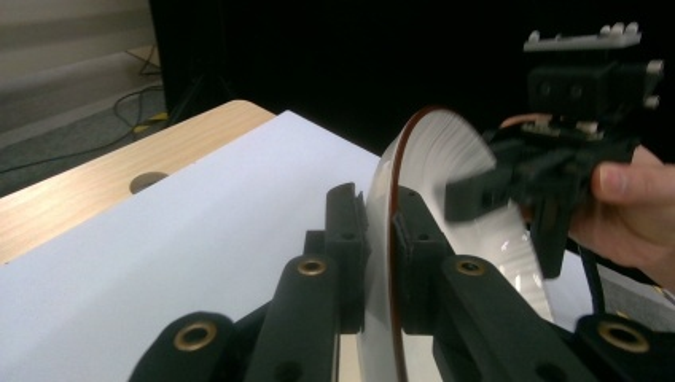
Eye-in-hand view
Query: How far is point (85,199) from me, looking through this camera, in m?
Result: 0.383 metres
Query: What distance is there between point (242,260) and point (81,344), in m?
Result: 0.140 metres
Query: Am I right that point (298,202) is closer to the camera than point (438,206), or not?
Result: No
